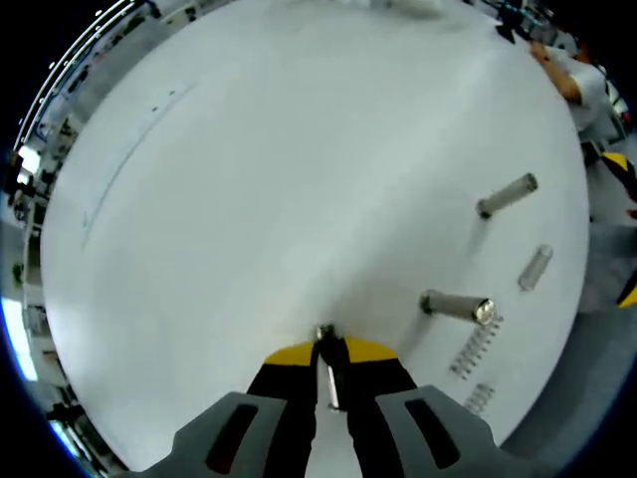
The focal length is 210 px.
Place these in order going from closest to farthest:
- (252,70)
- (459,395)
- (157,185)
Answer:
1. (459,395)
2. (157,185)
3. (252,70)

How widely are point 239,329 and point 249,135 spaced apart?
15.0 cm

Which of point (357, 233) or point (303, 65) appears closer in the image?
point (357, 233)

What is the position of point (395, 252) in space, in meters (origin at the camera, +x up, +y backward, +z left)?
(-0.005, -0.131, -0.045)

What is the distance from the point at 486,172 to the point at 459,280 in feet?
0.330

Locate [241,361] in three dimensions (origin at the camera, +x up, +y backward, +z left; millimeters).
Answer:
(-82, -122, 58)

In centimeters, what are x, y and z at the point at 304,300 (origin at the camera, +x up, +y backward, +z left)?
(-3.5, -12.8, 1.3)

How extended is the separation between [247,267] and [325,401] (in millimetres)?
106

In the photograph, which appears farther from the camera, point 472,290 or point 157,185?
point 157,185

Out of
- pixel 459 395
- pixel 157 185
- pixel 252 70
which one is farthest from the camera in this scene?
pixel 252 70

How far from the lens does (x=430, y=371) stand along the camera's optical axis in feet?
0.376

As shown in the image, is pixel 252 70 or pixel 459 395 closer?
pixel 459 395

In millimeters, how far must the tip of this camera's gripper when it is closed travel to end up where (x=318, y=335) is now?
10

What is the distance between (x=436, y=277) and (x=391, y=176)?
76 millimetres

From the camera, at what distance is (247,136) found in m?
0.152

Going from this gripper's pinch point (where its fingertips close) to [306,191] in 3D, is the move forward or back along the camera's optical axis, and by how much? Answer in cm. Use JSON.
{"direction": "forward", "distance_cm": 2.5}

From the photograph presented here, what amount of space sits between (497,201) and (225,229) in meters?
0.191

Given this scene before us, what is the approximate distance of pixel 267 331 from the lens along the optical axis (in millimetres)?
126

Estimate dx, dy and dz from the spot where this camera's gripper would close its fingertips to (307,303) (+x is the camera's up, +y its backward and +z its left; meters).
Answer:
(0.022, -0.012, 0.015)

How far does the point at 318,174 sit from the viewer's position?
142 mm

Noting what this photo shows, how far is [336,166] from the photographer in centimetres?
14.3

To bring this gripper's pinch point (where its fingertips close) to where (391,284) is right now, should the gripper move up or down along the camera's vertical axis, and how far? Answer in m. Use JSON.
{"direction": "up", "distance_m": 0.033}

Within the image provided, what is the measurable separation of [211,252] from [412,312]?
144 mm

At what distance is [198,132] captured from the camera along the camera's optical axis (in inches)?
6.22

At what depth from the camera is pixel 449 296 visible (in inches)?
3.80

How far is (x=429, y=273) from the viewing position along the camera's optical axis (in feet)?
0.417

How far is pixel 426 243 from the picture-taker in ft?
0.428
